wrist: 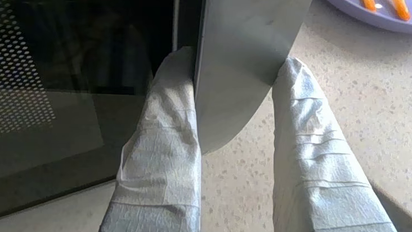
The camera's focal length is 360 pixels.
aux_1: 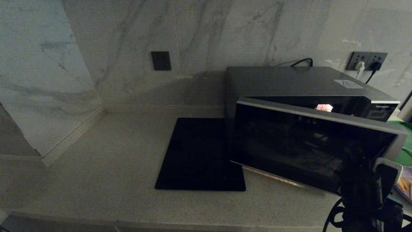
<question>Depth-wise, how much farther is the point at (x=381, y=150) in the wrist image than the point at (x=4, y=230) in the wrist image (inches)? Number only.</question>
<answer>2.7</answer>
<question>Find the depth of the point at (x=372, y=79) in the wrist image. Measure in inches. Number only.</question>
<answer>12.4</answer>
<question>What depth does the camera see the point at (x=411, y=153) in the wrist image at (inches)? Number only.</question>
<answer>11.1</answer>
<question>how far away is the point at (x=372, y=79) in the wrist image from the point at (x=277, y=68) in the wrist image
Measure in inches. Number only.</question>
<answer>8.7</answer>
